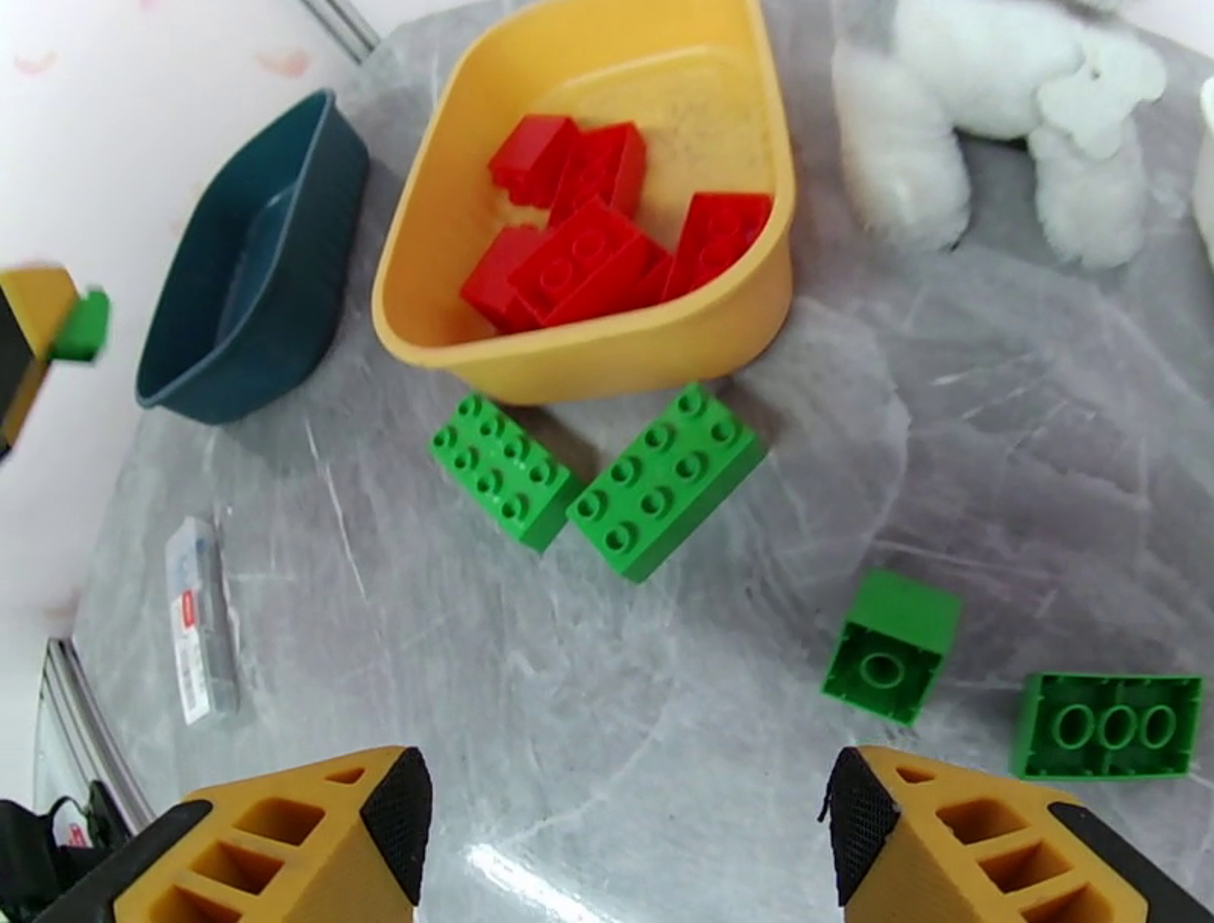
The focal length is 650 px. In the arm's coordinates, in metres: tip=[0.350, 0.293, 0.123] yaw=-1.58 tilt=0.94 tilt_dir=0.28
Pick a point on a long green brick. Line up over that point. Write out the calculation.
Long green brick: pixel (692, 456)
Spot straight below the gripper: (759, 750)
Gap right in the image ≈ -0.012 m
Gap up in the image ≈ 0.094 m
Image right, in the arm's axes = (cos(yaw), sin(yaw)) = (cos(-1.58), sin(-1.58)) = (-0.009, -1.000)
Image up, in the arm's axes = (-sin(yaw), cos(yaw)) = (1.000, -0.009)
Move = gap right × image right + gap up × image up = -0.012 × (-0.009, -1.000) + 0.094 × (1.000, -0.009) = (0.094, 0.011) m
Target = tip + move = (0.350, 0.293) + (0.094, 0.011) = (0.444, 0.304) m
Distance to move = √(0.094² + 0.011²) = 0.095 m
Already lined up (within 0.02 m)? 0.095 ≥ 0.02, so no
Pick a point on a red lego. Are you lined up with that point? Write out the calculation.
Red lego: pixel (604, 167)
Spot straight below the gripper: (759, 750)
Gap right in the image ≈ -0.041 m
Gap up in the image ≈ 0.237 m
Image right, in the arm's axes = (cos(yaw), sin(yaw)) = (cos(-1.58), sin(-1.58)) = (-0.009, -1.000)
Image up, in the arm's axes = (-sin(yaw), cos(yaw)) = (1.000, -0.009)
Move = gap right × image right + gap up × image up = -0.041 × (-0.009, -1.000) + 0.237 × (1.000, -0.009) = (0.237, 0.039) m
Target = tip + move = (0.350, 0.293) + (0.237, 0.039) = (0.587, 0.332) m
Distance to move = √(0.237² + 0.039²) = 0.240 m
Lined up (within 0.02 m)? 0.240 ≥ 0.02, so no
